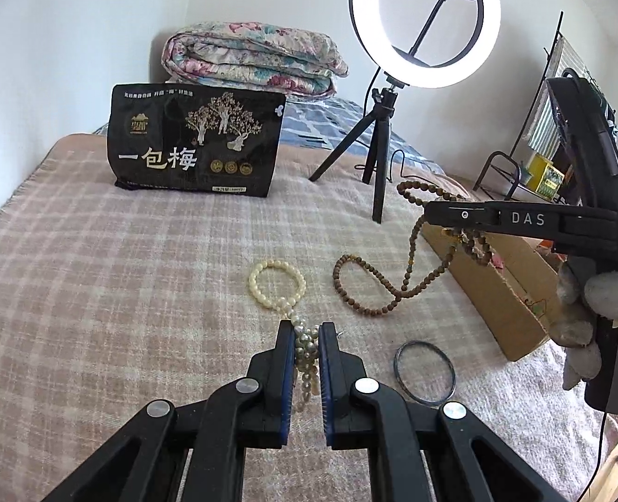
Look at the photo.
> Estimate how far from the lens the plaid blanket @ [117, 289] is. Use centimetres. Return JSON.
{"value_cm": 21.9}
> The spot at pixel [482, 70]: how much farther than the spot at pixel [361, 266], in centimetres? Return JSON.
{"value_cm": 113.7}
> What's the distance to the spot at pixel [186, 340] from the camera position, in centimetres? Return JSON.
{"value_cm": 20.6}
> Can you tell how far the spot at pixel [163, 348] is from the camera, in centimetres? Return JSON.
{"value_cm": 19.4}
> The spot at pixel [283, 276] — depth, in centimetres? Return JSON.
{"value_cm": 29.0}
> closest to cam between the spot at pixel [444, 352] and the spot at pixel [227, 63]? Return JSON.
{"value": "spot at pixel [444, 352]"}
